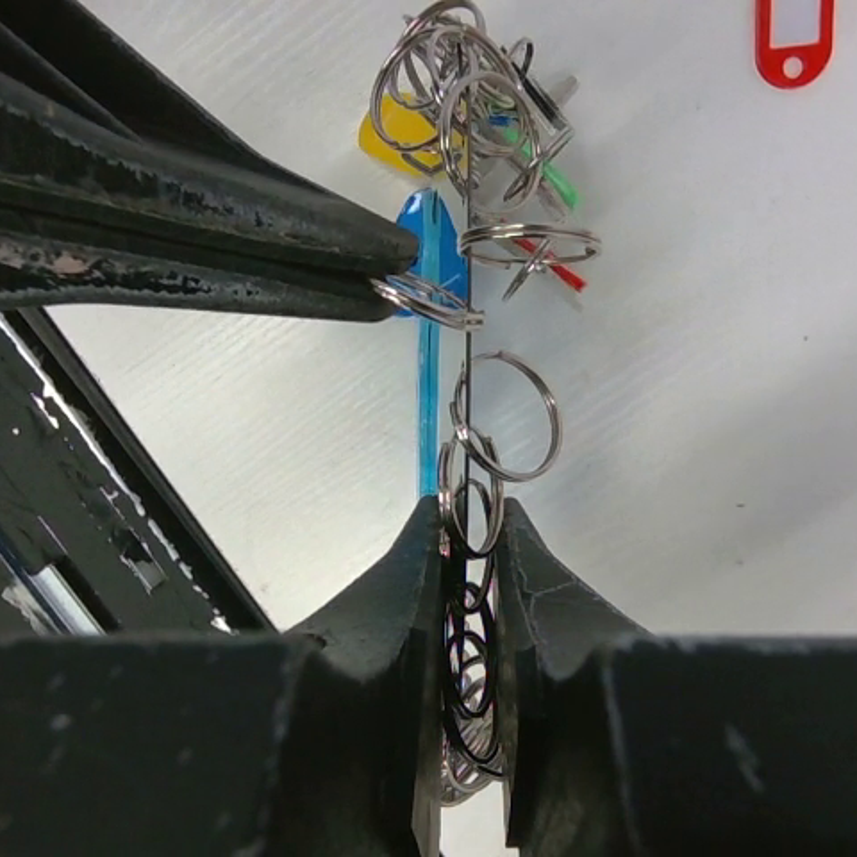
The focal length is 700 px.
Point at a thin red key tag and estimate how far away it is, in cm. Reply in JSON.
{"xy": [790, 61], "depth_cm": 21.0}
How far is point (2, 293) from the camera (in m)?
0.074
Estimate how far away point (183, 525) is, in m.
0.264
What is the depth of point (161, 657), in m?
0.033
